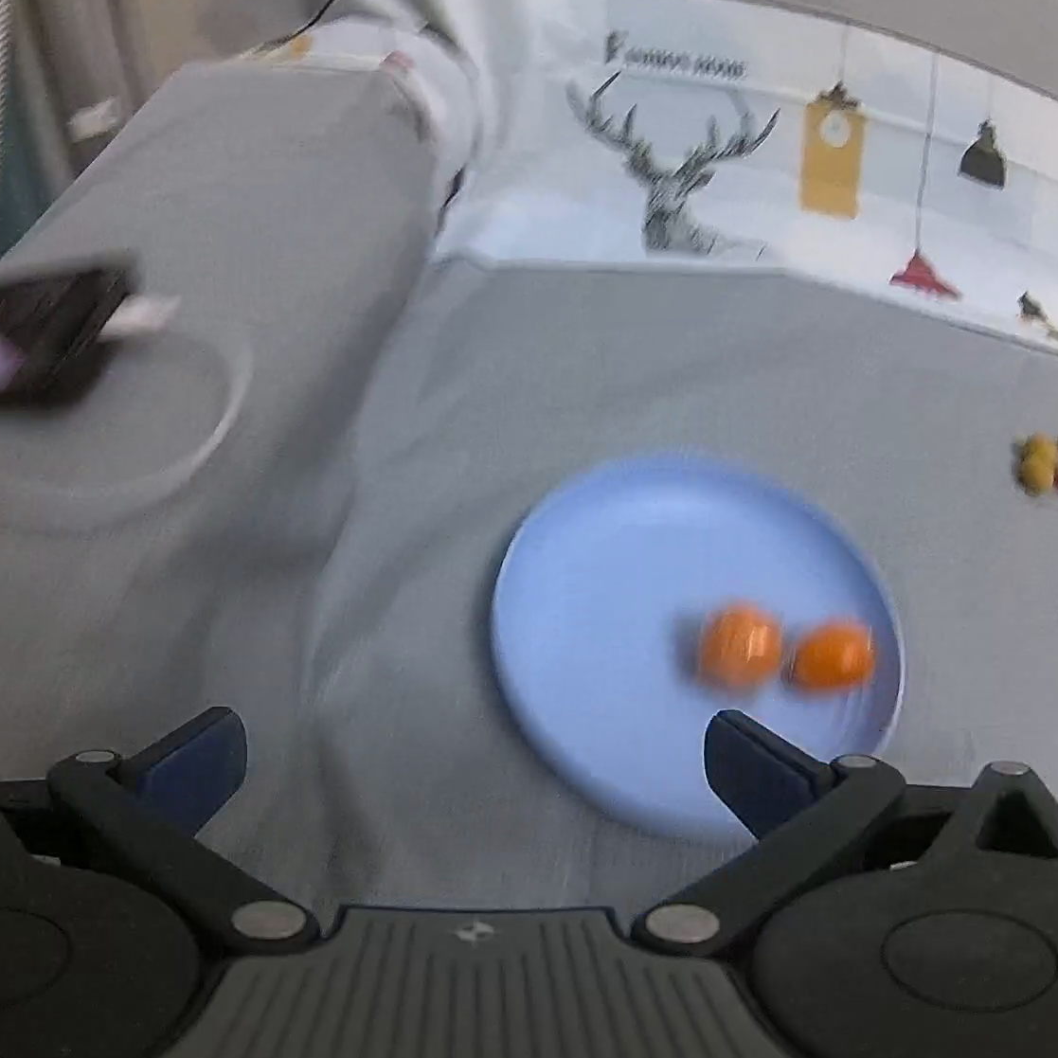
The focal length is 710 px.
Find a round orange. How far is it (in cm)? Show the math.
Pixel: (739, 641)
Edges: (740, 602), (740, 688)
Size in the image = 688 - 602 = 86 px
Actual size ≈ 3.7 cm
Depth = focal length * actual size / size in the image = 710 * 3.7 / 86 = 30.5 cm
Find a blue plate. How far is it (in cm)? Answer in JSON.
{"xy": [613, 573], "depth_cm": 34.0}
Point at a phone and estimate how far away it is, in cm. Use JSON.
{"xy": [8, 342], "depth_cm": 19.3}
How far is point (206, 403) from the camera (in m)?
0.209
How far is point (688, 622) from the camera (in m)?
0.325
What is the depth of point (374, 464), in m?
0.387
